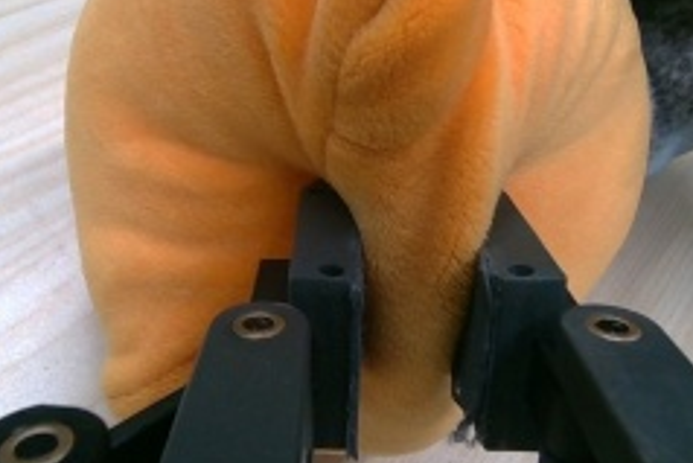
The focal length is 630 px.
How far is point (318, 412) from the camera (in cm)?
7.9
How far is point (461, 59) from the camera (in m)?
0.074
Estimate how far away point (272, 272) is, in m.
0.090
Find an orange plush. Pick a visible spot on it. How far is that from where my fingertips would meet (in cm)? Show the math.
Where the fingertips would meet: pixel (401, 234), depth ≈ 11.2 cm
Orange plush: pixel (359, 24), depth ≈ 7.3 cm
Forward = object depth − fingertip depth = 7.3 − 11.2 = -3.9 cm
Right of the fingertips ≈ -0.9 cm
Down from the fingertips ≈ -2.6 cm
Distance = √(forward² + right² + down²) = √((-3.9)² + (-0.9)² + (-2.6)²) = 4.8 cm
